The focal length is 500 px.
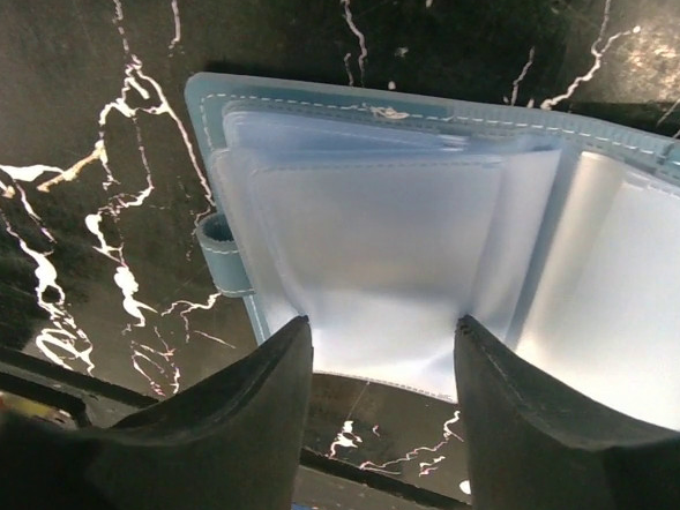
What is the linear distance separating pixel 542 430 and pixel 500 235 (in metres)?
0.055

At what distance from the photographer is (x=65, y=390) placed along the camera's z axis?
10.65 inches

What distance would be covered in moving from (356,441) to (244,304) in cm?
9.4

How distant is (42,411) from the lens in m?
0.293

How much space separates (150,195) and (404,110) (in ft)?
0.273

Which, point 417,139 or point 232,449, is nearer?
point 232,449

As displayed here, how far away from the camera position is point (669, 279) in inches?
3.82

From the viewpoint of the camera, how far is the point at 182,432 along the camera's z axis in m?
0.065

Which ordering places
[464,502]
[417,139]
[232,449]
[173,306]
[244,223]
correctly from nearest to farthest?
[232,449] → [417,139] → [244,223] → [173,306] → [464,502]

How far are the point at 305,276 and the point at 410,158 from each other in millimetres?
44

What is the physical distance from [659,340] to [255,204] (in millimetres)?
97

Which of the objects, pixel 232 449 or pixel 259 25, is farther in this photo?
pixel 259 25

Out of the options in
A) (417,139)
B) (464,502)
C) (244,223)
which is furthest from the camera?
(464,502)

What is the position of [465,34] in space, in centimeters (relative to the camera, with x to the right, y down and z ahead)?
(2.4, -4.2, 9.3)

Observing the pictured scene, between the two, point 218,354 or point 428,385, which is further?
point 218,354

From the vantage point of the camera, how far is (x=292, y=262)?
0.126 m

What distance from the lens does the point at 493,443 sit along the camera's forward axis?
0.089 metres

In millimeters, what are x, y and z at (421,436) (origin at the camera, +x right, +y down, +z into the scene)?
(35, 77, 208)

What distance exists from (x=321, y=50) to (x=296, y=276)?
0.054 metres

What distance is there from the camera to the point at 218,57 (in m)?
0.111

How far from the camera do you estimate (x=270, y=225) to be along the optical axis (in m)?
0.119

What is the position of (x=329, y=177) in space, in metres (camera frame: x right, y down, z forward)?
(-0.002, -0.017, 0.107)

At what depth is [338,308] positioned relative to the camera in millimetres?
135
